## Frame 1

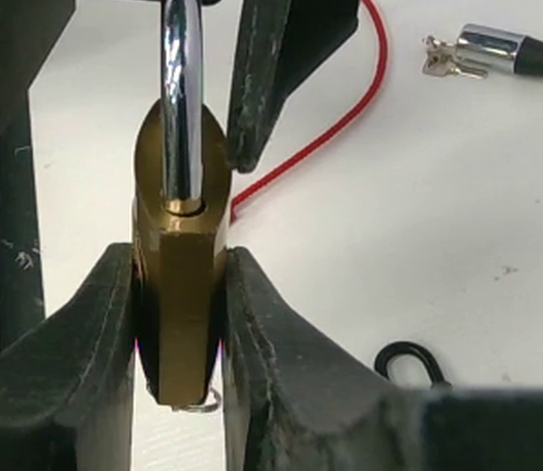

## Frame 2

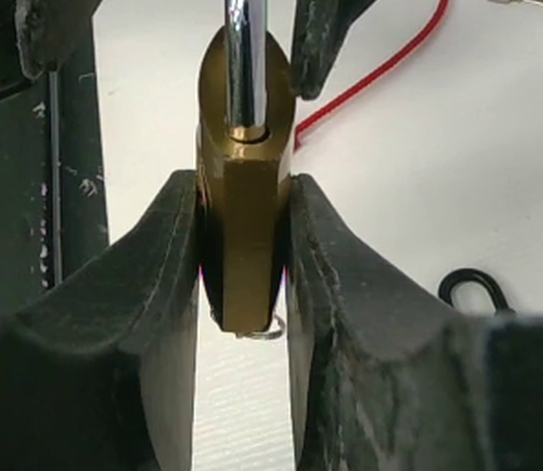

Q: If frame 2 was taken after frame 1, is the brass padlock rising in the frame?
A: yes
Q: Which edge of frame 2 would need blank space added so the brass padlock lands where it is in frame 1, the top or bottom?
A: top
